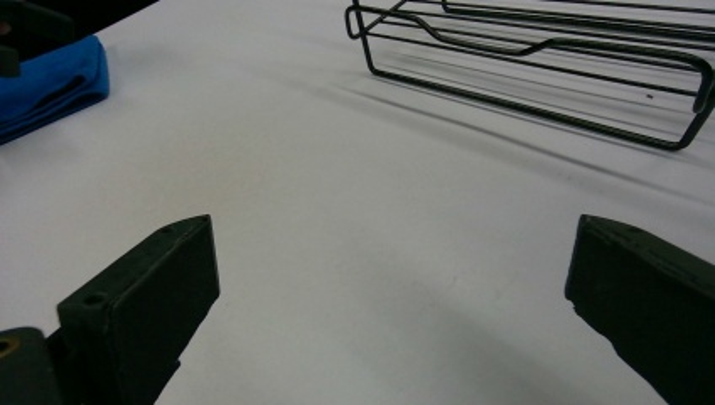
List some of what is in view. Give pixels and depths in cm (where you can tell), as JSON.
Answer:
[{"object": "wire rack", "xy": [521, 107]}, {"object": "blue cloth", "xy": [51, 80], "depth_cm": 36.8}]

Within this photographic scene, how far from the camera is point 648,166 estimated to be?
0.577 feet

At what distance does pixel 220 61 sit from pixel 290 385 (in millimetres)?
321

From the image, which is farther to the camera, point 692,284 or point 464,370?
point 464,370

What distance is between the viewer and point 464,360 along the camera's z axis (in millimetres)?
138

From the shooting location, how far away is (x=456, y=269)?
163 mm

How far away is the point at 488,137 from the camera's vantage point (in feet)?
0.696

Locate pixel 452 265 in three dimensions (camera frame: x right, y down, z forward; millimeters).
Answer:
(43, 28, 164)

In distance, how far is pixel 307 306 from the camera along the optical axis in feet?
0.545

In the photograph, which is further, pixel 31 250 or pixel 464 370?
pixel 31 250

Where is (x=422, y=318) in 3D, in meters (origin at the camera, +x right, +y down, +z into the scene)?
(0.028, 0.048, 0.152)

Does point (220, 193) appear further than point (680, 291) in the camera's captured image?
Yes

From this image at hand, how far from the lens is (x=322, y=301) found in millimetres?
166

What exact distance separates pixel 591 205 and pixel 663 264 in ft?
0.380

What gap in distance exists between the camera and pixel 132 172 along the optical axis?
266 millimetres

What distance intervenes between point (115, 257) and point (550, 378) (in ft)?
0.745

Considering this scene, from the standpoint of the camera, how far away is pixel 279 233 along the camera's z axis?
0.198 metres

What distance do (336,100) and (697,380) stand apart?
9.66 inches
